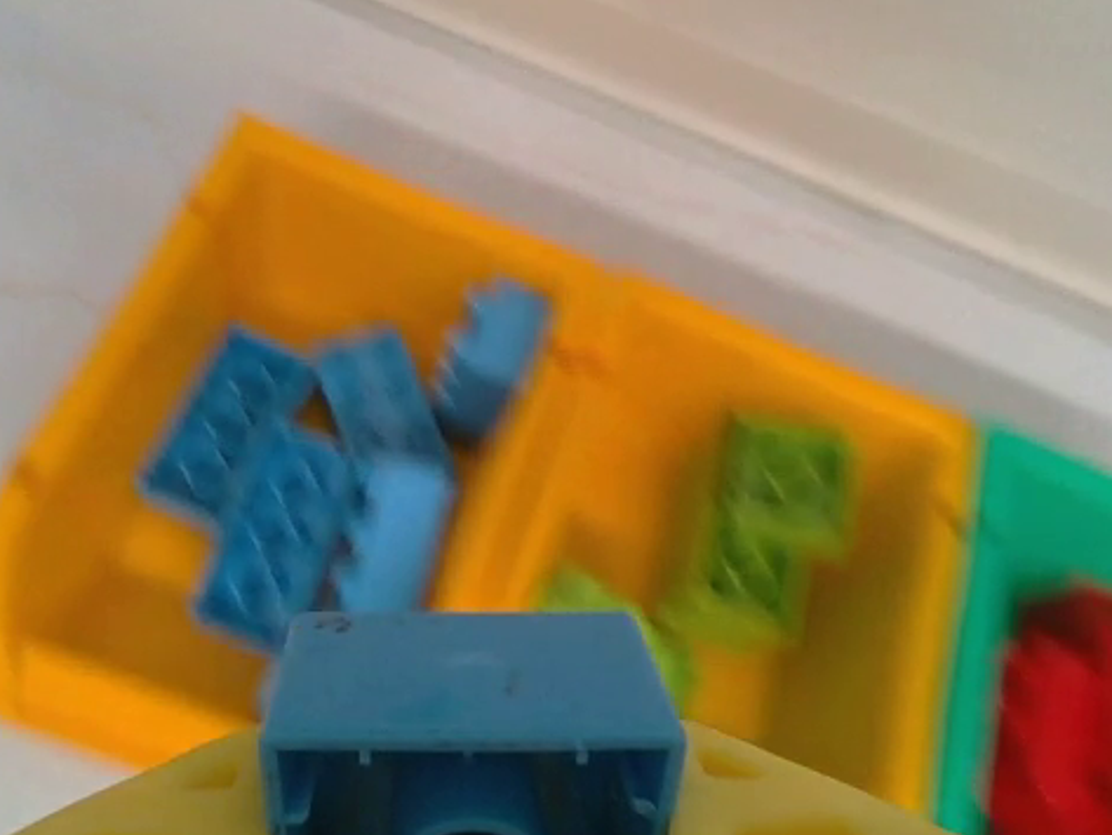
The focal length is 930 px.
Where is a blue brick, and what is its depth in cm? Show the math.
Position in the image: (473, 767)
Endpoints: (266, 806), (675, 806)
Size in pixels = 675 - 266 = 409 px
Physical size ~ 2.9 cm
Depth = focal length * physical size / size in pixels = 930 * 2.9 / 409 = 6.6 cm
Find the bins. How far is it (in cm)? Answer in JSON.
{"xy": [78, 579], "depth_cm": 27.4}
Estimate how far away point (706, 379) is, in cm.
28.7
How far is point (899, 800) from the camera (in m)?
0.229
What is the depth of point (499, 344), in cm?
27.2
